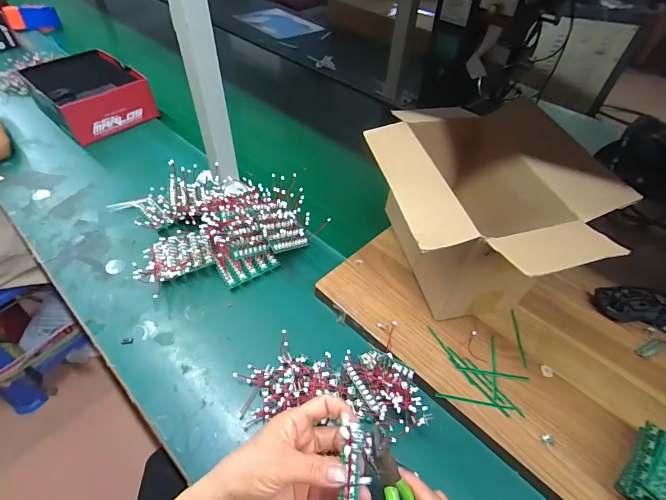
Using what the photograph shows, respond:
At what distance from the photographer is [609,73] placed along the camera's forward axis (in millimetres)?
1987

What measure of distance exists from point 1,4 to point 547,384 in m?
1.794

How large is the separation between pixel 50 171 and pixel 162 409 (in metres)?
0.590

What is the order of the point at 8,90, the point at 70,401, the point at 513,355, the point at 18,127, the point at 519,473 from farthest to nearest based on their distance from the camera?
the point at 70,401 → the point at 8,90 → the point at 18,127 → the point at 513,355 → the point at 519,473

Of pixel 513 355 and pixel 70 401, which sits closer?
pixel 513 355

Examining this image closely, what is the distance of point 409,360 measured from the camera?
45.4 centimetres

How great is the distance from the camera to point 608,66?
198.8 centimetres

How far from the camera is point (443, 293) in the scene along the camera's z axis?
466 millimetres

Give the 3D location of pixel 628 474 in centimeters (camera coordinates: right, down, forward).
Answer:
(29.2, 22.2, 35.8)

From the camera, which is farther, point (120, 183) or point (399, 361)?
point (120, 183)

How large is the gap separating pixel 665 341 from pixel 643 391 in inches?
3.68

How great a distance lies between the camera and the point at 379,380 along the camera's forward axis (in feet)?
1.393

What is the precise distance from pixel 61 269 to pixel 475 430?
62.7cm

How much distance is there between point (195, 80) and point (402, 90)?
0.608 metres

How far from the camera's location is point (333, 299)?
51.3 centimetres

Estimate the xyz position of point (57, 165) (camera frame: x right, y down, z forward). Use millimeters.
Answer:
(-567, -173, 743)

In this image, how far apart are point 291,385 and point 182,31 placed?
1.601 ft

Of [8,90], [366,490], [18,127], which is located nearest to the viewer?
[366,490]

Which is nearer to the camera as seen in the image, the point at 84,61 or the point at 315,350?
the point at 315,350

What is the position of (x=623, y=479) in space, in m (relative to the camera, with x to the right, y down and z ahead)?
(0.290, 0.229, 0.361)

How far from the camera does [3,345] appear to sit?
3.386 ft

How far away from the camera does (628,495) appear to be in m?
0.346

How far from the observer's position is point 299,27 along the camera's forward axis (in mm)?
1343
